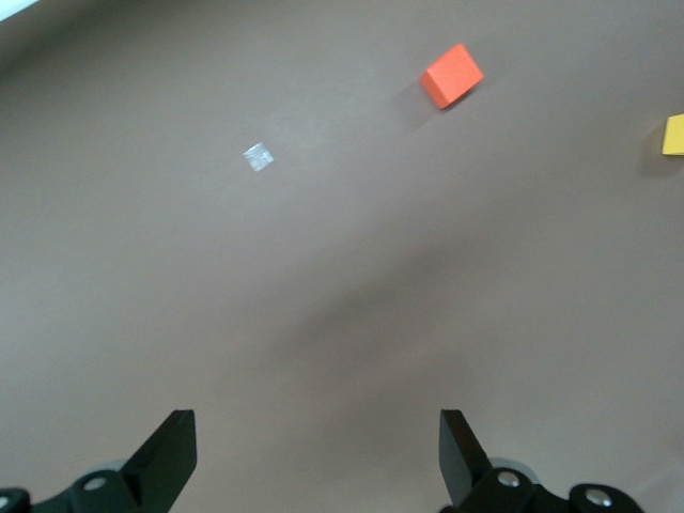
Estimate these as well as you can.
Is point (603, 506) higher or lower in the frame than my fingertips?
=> Lower.
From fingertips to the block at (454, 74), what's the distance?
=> Approx. 44.7cm.
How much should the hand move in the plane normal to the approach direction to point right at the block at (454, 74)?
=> Right by 13.8cm; up by 25.2cm.
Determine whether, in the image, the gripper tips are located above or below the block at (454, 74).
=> Below.
